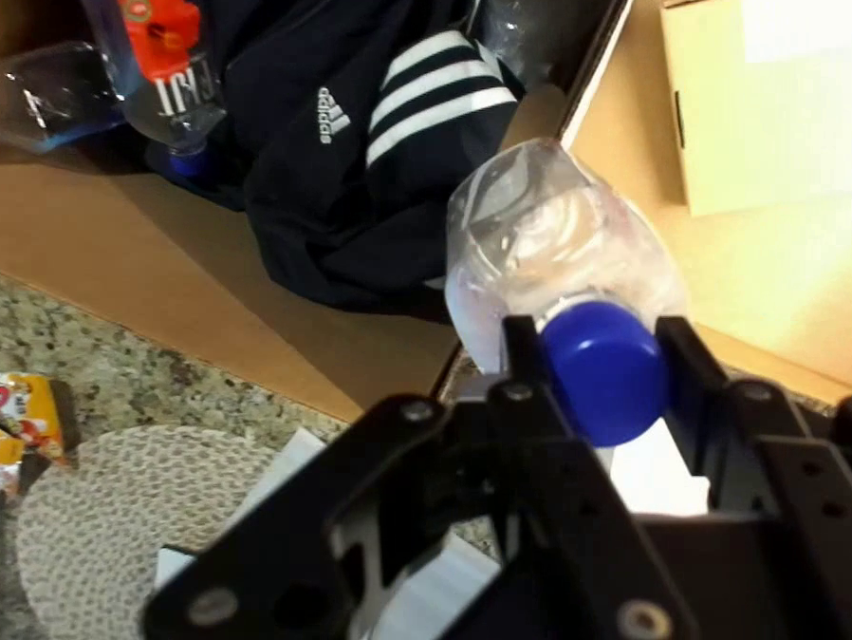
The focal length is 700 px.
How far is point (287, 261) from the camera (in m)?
0.491
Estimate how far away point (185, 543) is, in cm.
62.0
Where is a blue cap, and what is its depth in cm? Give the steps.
Position in the image: (604, 353)
Endpoints: (586, 303), (629, 440)
Span in pixels = √((629 − 586)² + (440 − 303)²) = 144 px
Physical span ≈ 3.2 cm
Distance = focal length × physical span / span in pixels = 700 × 3.2 / 144 = 15.6 cm
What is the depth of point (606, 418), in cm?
15.3
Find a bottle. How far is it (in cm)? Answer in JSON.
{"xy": [39, 102], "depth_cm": 47.5}
